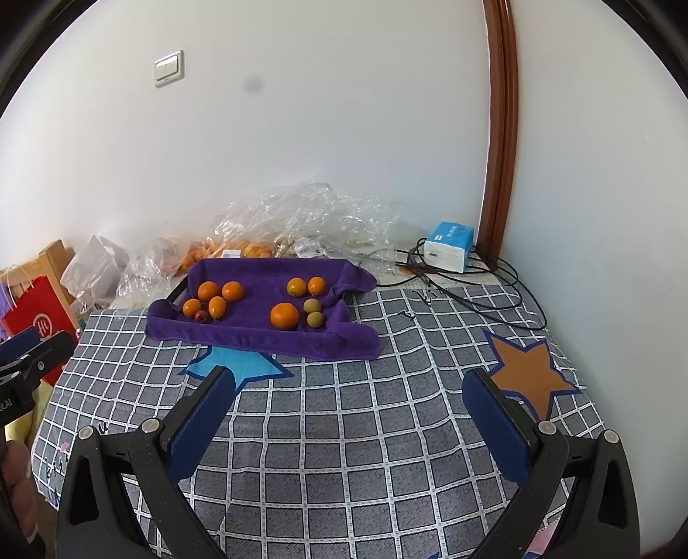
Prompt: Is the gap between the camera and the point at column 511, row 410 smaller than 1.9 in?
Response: no

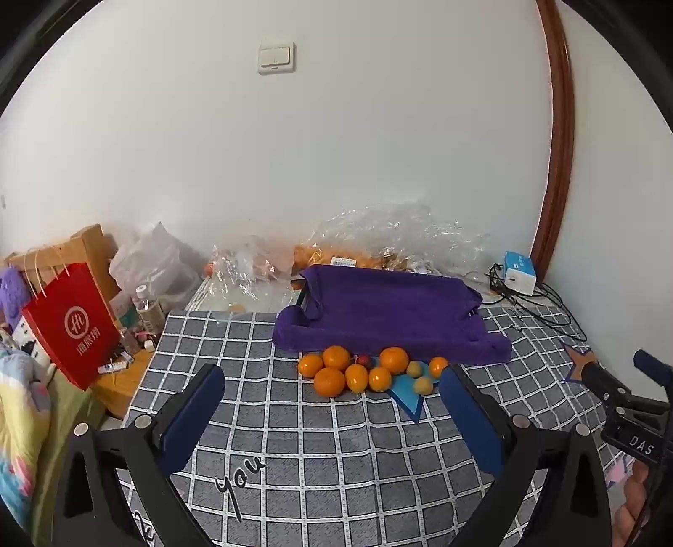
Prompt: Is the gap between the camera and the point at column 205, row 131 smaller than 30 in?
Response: yes

